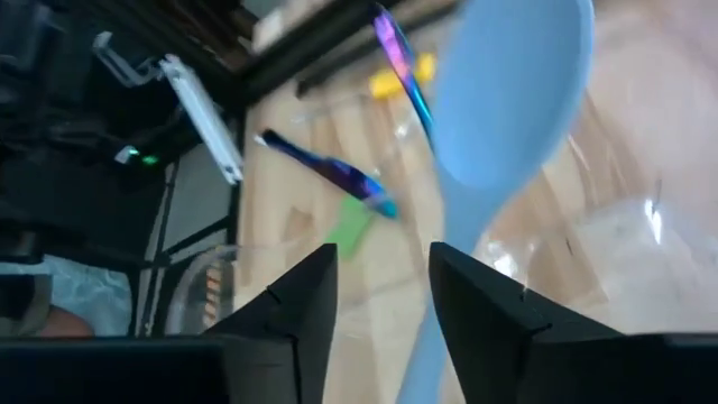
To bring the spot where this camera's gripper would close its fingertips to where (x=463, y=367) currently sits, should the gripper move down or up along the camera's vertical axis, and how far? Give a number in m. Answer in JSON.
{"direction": "down", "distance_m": 0.021}

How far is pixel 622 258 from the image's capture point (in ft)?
0.59

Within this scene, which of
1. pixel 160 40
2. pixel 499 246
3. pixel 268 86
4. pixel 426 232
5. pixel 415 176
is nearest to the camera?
pixel 499 246

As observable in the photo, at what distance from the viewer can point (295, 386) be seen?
59 mm

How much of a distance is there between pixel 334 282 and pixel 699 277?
172 mm

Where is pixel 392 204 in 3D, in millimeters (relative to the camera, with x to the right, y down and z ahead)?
(26, 3, 269)

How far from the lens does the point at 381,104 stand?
328 millimetres

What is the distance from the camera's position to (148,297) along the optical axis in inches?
74.88

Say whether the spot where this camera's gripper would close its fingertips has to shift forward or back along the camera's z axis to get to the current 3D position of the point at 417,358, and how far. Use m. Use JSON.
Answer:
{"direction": "forward", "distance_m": 0.104}

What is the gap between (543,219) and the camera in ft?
0.68

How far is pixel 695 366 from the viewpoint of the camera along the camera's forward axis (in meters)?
0.04

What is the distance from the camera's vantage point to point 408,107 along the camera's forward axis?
307 mm

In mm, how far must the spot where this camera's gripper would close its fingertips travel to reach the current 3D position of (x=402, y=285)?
139

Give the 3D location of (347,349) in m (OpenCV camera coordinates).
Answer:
(-0.006, 0.100, 0.244)

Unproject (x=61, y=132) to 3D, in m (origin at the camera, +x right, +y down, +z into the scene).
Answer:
(-0.387, -0.088, 0.473)

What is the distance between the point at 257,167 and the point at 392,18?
0.21m

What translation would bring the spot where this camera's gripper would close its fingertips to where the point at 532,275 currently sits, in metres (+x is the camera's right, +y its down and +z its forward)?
(0.086, 0.023, 0.090)

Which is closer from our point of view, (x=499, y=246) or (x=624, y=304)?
(x=624, y=304)

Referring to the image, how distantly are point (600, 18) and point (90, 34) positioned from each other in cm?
64.3

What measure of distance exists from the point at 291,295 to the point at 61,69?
24.13 inches

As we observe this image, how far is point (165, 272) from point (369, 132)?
197.7cm

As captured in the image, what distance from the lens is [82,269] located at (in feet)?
5.74

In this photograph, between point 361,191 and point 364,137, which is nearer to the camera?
point 361,191

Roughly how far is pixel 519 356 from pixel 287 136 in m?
0.36

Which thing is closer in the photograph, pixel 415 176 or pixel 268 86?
pixel 415 176

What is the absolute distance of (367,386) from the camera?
225 millimetres

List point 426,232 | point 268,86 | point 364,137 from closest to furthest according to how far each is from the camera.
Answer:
point 426,232 → point 364,137 → point 268,86
